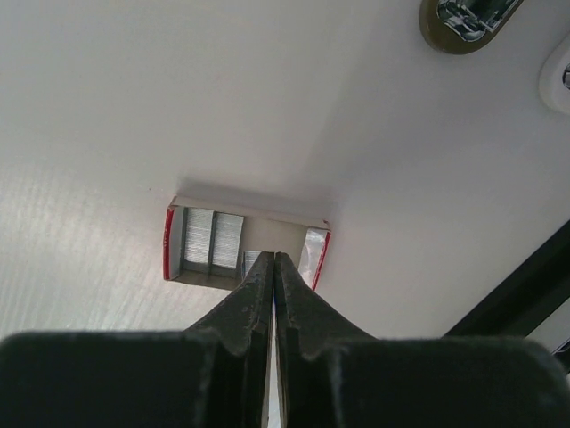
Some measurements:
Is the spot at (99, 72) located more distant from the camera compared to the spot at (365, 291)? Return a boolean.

false

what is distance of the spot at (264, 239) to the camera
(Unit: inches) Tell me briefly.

6.6 inches or so.

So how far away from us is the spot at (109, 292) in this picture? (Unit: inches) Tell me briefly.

Roughly 7.3 inches from the viewpoint.

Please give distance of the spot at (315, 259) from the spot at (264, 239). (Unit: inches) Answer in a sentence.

It comes to 0.9 inches.

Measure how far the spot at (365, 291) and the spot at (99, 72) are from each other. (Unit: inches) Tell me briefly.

5.8 inches

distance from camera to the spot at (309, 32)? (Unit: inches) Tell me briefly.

5.4 inches or so.

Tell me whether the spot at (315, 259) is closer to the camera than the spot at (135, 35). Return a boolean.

false

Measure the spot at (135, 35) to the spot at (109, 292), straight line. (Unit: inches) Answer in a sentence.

That's roughly 4.6 inches.

